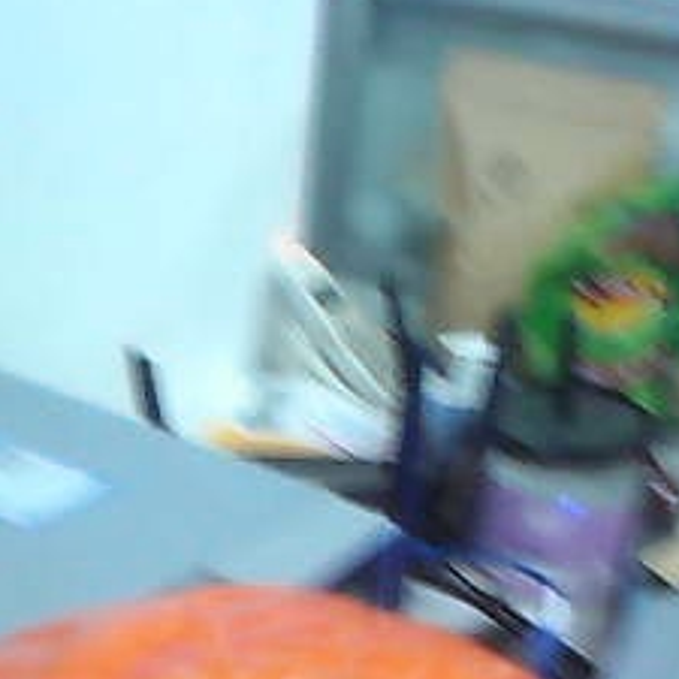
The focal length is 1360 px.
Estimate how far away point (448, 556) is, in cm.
90.6
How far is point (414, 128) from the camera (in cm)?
131.2
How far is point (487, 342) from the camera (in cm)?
110.2
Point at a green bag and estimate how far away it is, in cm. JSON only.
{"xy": [620, 291], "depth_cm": 106.0}
